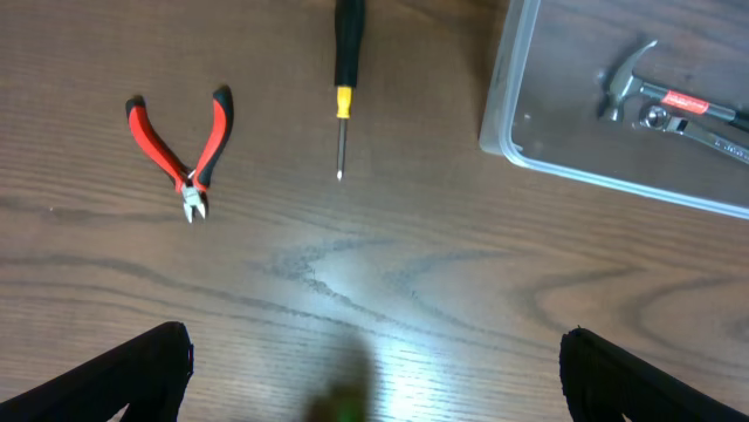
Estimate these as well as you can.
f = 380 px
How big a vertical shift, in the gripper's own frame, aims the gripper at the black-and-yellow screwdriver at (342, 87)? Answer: Moving 0.028 m up aligns it.
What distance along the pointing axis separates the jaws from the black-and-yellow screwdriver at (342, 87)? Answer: The black-and-yellow screwdriver at (342, 87): 0.241 m.
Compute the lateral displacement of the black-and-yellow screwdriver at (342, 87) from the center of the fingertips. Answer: Should be 0.028 m to the left.
